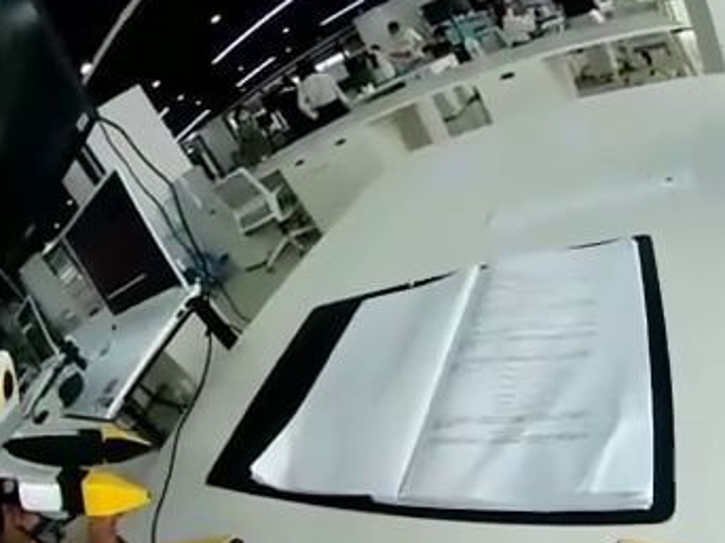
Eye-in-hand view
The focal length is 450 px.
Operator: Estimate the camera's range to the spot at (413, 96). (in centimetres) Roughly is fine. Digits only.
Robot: 272
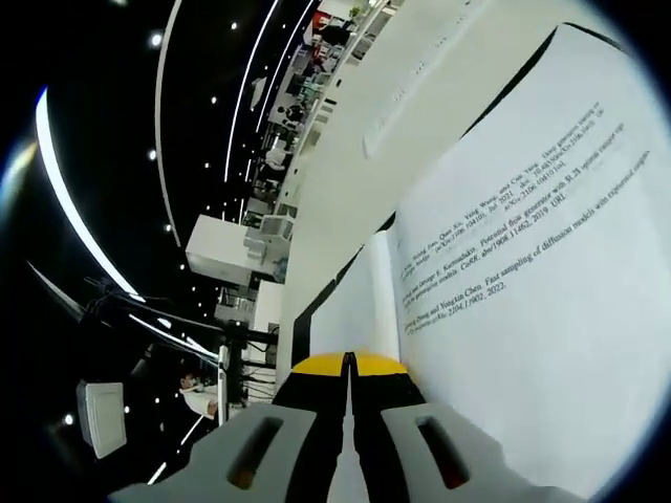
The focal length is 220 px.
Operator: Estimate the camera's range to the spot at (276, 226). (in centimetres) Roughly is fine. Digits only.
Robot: 313
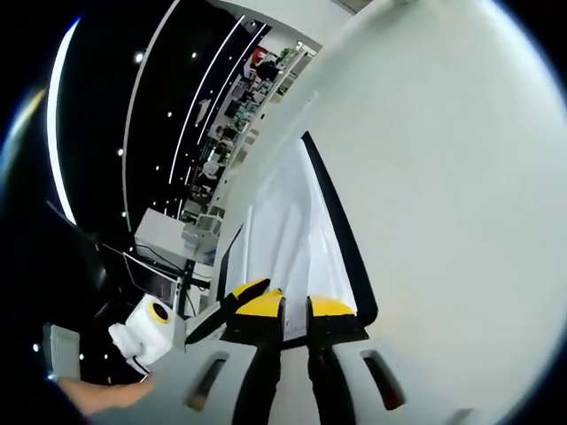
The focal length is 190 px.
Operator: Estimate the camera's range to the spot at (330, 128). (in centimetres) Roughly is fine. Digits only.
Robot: 25
